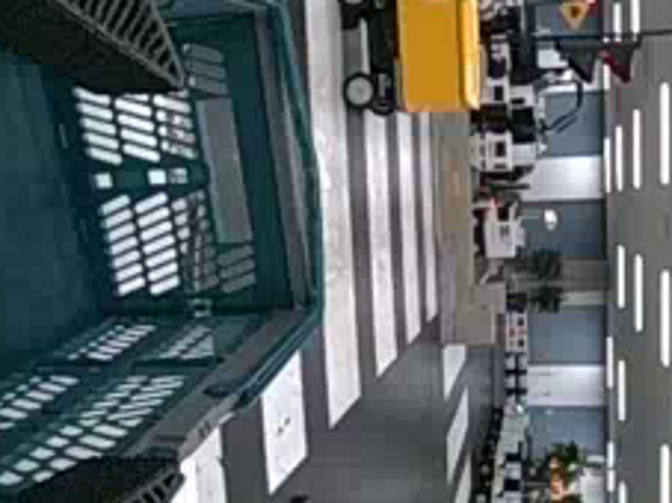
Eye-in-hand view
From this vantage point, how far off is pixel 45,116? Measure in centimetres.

Its depth is about 42.1 cm.

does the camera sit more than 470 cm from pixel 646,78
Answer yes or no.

Yes

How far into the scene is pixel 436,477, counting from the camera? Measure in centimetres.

Its depth is about 610.7 cm.

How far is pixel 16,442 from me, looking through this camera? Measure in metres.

The camera is 0.301 m from pixel 16,442.

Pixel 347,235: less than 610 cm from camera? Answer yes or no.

Yes

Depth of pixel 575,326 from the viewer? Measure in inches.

516.2 in, roughly.

